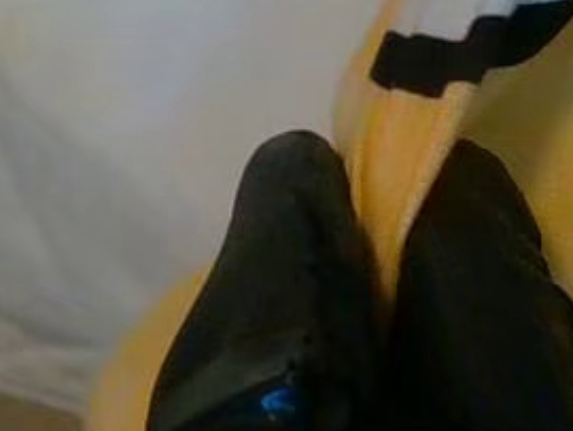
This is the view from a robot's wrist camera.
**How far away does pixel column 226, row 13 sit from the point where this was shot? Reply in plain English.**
Around 0.164 m.

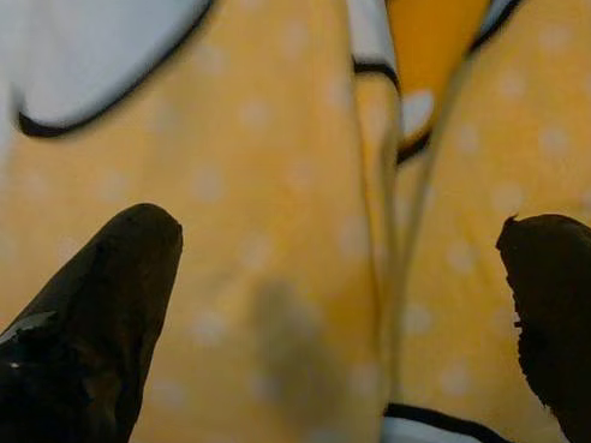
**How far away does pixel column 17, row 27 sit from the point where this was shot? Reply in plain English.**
Around 0.180 m.

